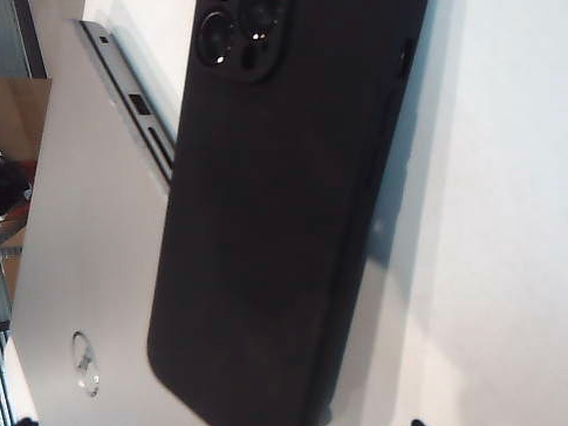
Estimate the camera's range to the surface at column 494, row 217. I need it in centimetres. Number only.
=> 12.9
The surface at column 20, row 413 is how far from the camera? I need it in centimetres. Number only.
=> 58.1
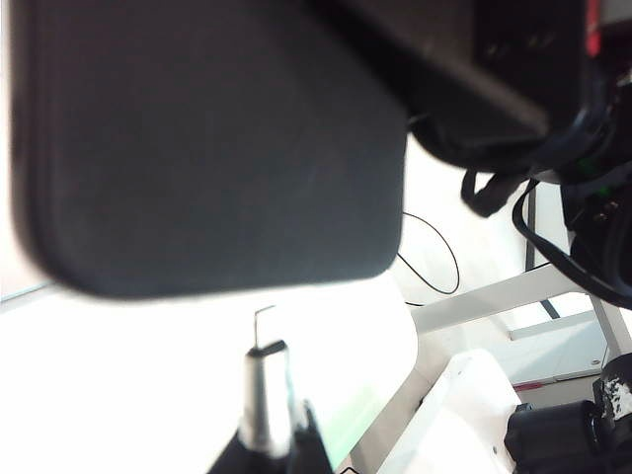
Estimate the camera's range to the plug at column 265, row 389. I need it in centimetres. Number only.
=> 8.2
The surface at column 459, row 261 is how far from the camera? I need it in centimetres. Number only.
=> 214.0
